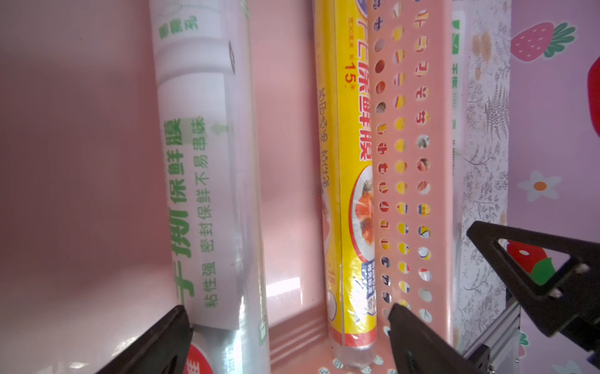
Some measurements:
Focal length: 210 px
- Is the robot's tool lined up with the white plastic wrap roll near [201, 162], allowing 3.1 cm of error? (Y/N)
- N
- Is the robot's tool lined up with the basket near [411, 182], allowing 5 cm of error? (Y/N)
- N
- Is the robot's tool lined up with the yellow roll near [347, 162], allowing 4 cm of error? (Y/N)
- N
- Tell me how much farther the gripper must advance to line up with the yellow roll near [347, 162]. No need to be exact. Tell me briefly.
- The yellow roll near [347, 162] is 8 cm ahead.
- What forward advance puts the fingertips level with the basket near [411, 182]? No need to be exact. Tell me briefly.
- That'd be 8 cm.
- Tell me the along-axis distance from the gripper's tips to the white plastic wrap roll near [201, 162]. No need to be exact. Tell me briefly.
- The white plastic wrap roll near [201, 162] is 2 cm ahead.
